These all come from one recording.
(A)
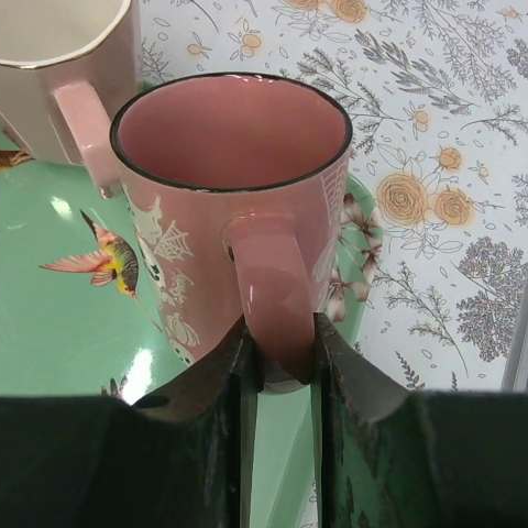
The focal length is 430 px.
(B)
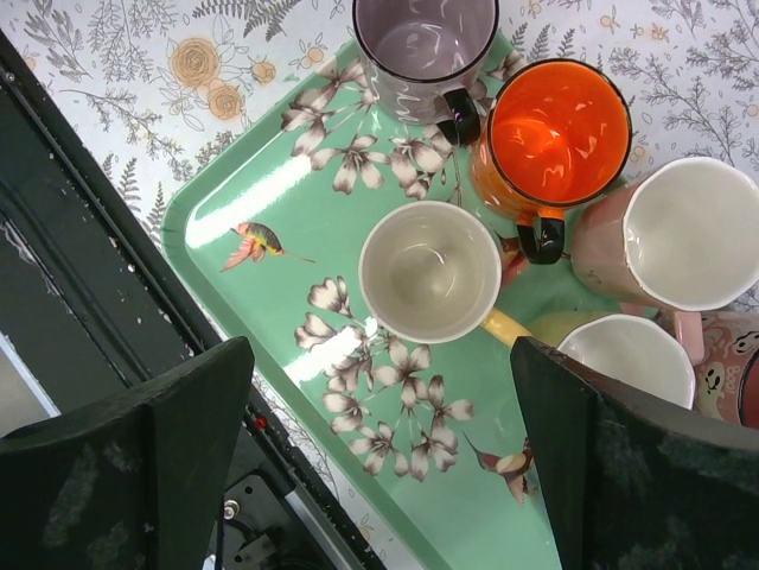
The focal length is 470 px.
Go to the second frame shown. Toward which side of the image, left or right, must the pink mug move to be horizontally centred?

Left.

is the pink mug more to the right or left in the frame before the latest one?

Left.

